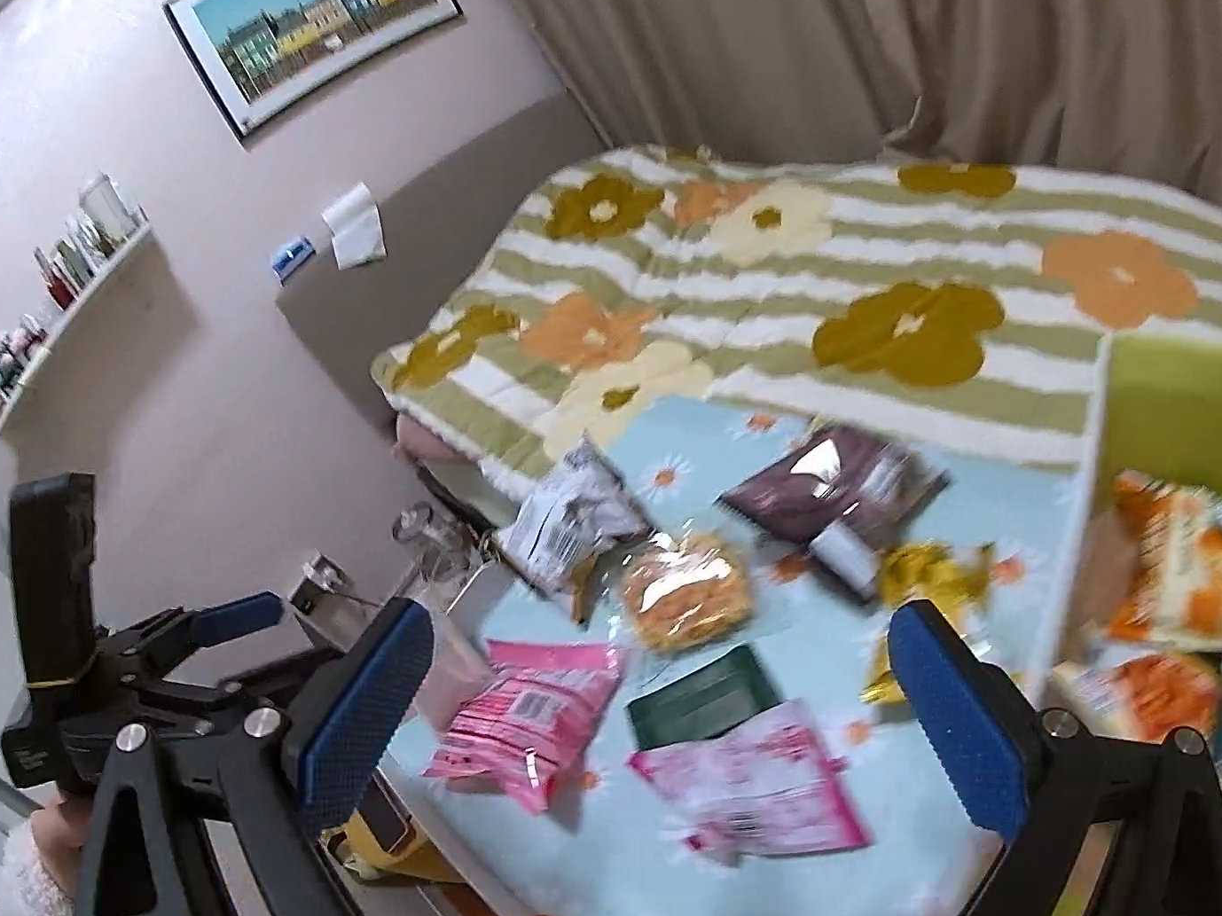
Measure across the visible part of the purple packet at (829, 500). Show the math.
Physical size ≈ 8.6 cm
Edges: (798, 546), (875, 434)
Size in pixels = sqrt((875 - 798)^2 + (546 - 434)^2) = 136 px
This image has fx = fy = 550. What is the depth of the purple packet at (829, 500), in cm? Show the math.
Distance from the camera = focal length * physical size / size in pixels = 550 * 8.6 / 136 = 34.8 cm
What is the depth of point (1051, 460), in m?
0.507
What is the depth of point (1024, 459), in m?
0.527
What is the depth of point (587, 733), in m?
0.328
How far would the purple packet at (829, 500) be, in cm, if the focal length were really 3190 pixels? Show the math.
Distance from the camera = focal length * physical size / size in pixels = 3190 * 8.6 / 136 = 201.7 cm
